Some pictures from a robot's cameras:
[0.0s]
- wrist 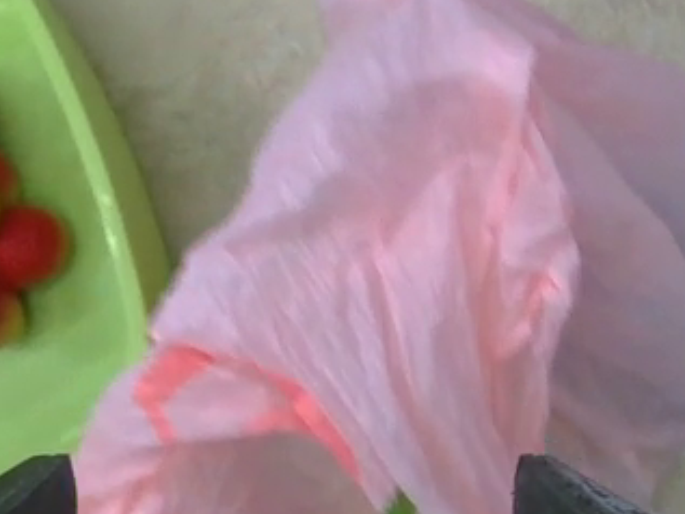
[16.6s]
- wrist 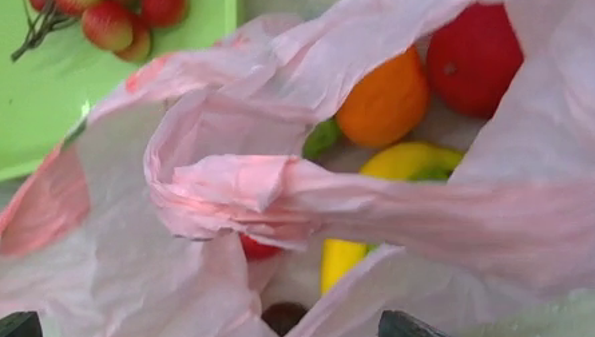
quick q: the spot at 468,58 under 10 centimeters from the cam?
No

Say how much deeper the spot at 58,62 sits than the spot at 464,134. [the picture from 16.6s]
Just about 11.1 centimeters.

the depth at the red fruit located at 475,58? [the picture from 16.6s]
It's 34.7 centimeters away.

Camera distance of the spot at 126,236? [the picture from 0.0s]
Somewhere near 35.6 centimeters.

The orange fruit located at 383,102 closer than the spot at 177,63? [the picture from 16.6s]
No

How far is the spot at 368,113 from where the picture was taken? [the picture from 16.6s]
Approximately 36.6 centimeters.

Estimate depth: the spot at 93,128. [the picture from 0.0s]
I'd estimate 36.7 centimeters.

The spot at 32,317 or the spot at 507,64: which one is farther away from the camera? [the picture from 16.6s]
Looks like the spot at 507,64.

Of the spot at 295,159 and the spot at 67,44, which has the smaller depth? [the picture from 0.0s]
Looks like the spot at 295,159.

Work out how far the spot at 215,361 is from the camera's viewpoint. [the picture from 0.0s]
21.1 centimeters or so.

